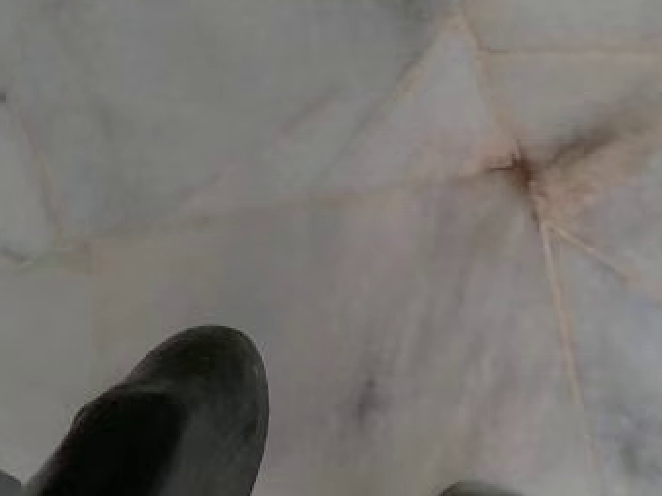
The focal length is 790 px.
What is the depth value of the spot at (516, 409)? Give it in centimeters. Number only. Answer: 59.2
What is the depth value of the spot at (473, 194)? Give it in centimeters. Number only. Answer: 62.9
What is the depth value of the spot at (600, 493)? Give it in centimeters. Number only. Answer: 56.7
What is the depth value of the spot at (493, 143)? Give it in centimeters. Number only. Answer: 63.2
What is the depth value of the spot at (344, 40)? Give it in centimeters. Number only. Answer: 67.4
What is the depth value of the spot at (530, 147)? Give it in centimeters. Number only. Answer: 62.6
